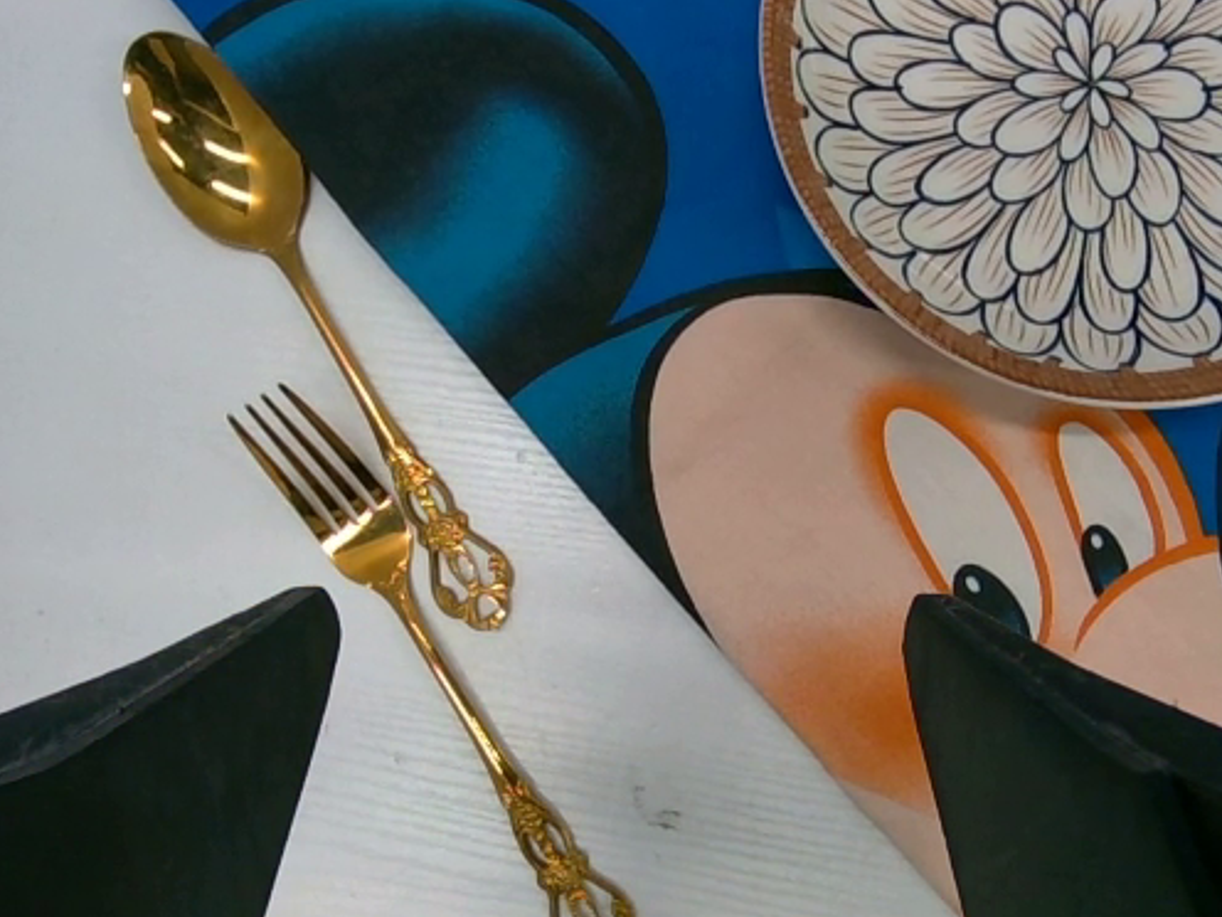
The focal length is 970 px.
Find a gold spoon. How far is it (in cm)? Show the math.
Location: (282, 237)
Opposite edges: (141, 37), (509, 594)
Apparent size = sqrt((509 - 141)**2 + (594 - 37)**2) = 668 px
Real size ~ 19.6 cm
Depth = focal length * real size / apparent size = 970 * 19.6 / 668 = 28.5 cm
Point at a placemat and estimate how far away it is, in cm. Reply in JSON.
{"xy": [469, 166], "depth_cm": 30.0}
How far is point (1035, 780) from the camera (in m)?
0.099
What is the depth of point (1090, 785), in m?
0.086
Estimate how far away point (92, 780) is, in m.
0.086
